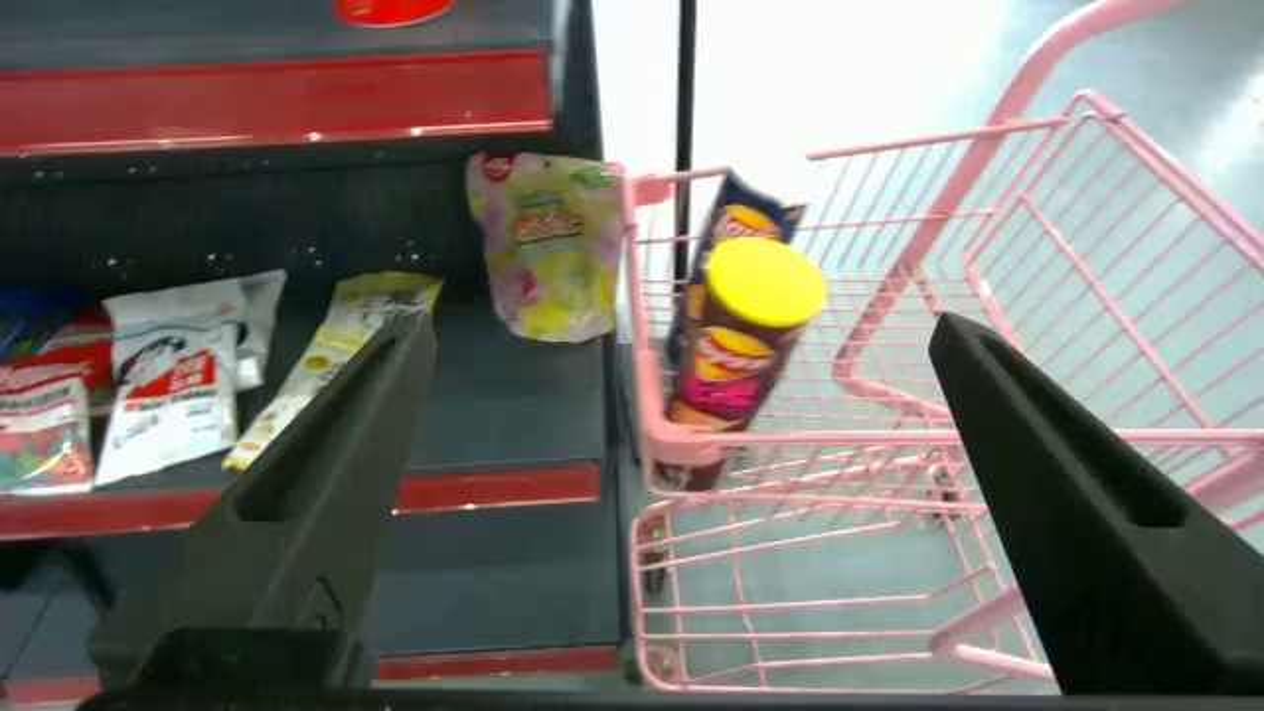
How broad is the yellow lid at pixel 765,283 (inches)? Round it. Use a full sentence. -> The yellow lid at pixel 765,283 is approximately 3 in in width.
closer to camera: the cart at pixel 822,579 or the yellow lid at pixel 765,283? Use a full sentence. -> Of the cart at pixel 822,579 and the yellow lid at pixel 765,283, the lower depth value goes to the yellow lid.
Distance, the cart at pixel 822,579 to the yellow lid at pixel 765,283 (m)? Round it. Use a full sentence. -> The distance separating the cart at pixel 822,579 and the yellow lid at pixel 765,283 is roughly 0.89 m.
